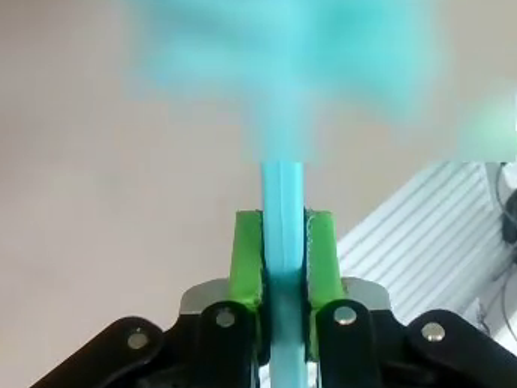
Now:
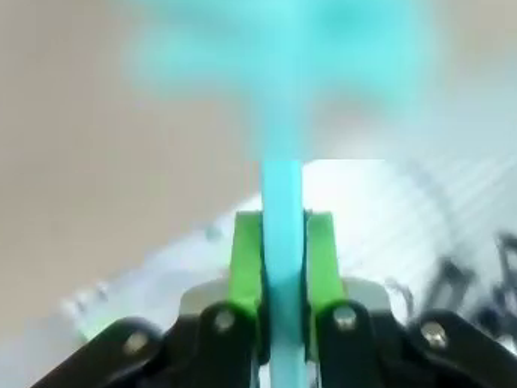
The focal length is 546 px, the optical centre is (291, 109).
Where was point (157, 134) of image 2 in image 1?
[57, 357]
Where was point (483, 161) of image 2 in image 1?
[391, 254]
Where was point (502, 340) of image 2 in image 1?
out of view
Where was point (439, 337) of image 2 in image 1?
on the gripper
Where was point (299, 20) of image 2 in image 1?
moved
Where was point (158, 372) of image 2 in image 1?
on the gripper
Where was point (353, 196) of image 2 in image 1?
hidden
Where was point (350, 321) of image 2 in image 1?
on the gripper
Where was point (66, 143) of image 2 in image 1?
out of view
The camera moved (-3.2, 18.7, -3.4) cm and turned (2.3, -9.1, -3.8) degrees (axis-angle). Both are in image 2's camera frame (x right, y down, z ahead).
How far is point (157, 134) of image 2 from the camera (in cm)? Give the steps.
Same point in image 1: (57, 357)
Lens distortion: too large to triangulate
Depth by eye ≈ 43.7 cm
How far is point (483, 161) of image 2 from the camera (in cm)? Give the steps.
Same point in image 1: (391, 254)
Lens distortion: too large to triangulate
Depth by eye ≈ 79.7 cm
